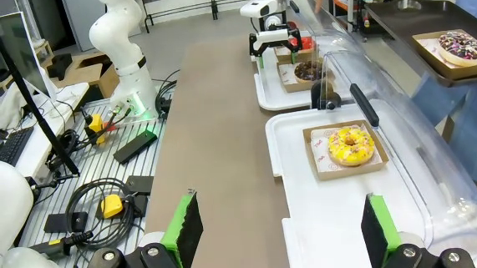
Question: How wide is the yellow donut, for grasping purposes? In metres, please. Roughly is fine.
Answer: 0.09

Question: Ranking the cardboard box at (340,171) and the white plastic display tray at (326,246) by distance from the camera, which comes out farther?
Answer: cardboard box

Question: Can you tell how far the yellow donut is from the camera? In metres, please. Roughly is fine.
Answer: 0.58

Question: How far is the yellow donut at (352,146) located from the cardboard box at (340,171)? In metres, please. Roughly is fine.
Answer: 0.06

